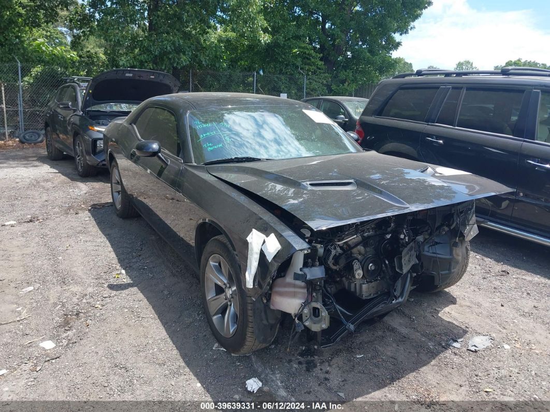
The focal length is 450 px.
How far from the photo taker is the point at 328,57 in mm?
20938

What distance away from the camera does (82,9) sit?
546 inches

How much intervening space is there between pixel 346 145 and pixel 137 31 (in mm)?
11776

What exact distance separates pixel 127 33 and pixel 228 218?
12.6 meters

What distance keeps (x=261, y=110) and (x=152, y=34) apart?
35.6 feet

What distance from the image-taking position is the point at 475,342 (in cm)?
344

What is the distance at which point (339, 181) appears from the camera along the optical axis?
327cm

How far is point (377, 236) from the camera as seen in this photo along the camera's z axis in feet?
10.3

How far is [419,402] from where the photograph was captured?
2.77 m

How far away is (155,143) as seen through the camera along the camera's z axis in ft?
13.3

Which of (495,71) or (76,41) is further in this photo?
(76,41)

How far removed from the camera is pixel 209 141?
3951 mm

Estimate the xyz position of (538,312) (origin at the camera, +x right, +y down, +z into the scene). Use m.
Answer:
(2.30, 0.93, 3.91)

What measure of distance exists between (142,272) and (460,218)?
3.03 metres

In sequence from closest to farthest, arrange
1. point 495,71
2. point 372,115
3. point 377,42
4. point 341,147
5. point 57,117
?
point 341,147 < point 495,71 < point 372,115 < point 57,117 < point 377,42

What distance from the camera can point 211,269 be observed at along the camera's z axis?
10.7 ft

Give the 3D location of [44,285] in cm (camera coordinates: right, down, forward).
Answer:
(-217, 75, 422)

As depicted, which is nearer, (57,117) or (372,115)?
(372,115)

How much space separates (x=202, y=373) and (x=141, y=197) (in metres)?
2.50

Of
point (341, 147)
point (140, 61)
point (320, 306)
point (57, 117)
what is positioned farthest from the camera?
point (140, 61)

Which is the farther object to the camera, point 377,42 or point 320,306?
point 377,42

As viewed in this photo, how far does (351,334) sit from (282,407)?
98 centimetres

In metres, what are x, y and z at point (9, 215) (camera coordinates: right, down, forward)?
(-3.67, 0.14, 6.20)
